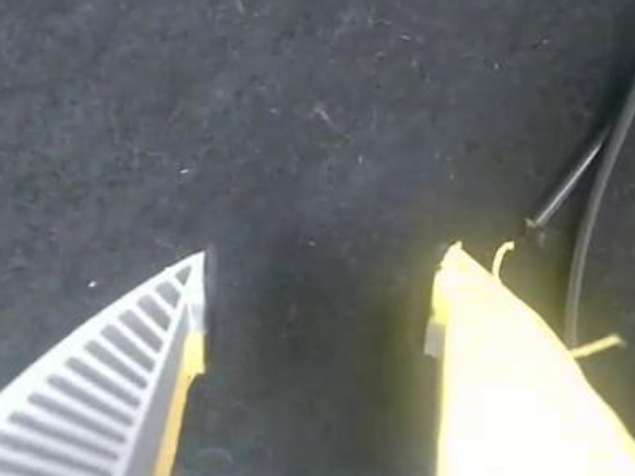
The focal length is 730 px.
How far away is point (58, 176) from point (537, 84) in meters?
0.092

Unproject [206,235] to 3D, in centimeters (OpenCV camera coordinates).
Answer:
(-2.1, 0.0, 13.8)

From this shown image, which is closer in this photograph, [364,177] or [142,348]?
[142,348]

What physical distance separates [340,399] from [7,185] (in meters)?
0.075

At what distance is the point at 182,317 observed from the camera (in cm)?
11.1

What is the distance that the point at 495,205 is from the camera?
0.471ft

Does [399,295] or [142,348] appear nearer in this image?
[142,348]

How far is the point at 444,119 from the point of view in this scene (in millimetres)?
140

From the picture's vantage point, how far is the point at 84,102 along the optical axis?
0.429ft

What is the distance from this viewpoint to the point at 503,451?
0.279ft

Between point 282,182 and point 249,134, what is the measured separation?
0.036 ft

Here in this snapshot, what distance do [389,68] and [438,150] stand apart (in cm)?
1.8

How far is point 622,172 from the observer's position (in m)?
0.145

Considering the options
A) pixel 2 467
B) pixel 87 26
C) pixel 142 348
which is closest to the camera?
pixel 2 467

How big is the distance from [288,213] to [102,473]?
0.219 ft

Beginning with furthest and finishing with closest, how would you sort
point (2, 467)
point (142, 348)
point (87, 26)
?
point (87, 26), point (142, 348), point (2, 467)

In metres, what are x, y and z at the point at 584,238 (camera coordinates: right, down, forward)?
(0.051, 0.000, 0.145)

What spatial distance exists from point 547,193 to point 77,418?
0.097 metres

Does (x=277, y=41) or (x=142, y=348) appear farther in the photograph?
(x=277, y=41)

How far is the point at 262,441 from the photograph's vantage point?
14.6 centimetres

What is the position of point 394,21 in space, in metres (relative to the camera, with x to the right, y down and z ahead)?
(0.015, -0.041, 0.136)

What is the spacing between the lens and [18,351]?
5.38 inches

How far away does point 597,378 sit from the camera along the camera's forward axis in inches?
6.02
